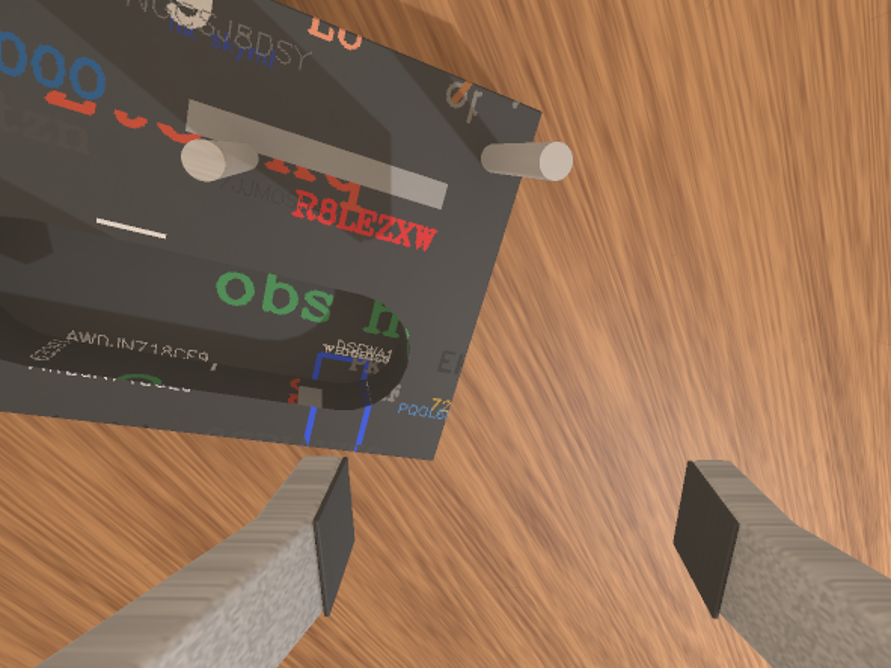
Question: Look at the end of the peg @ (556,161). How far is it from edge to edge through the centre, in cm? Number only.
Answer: 0.8

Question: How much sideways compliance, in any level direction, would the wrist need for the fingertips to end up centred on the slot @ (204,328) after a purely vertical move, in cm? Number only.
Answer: 7.8

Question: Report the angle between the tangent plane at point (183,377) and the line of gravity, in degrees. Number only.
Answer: 0

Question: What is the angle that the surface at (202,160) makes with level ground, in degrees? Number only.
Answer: 0

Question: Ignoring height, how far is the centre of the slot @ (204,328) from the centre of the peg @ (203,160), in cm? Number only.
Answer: 4.7

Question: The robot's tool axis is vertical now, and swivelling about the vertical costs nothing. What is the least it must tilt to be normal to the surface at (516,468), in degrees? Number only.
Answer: 0

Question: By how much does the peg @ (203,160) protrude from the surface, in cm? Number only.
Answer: 5.0

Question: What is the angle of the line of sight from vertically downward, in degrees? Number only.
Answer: 23

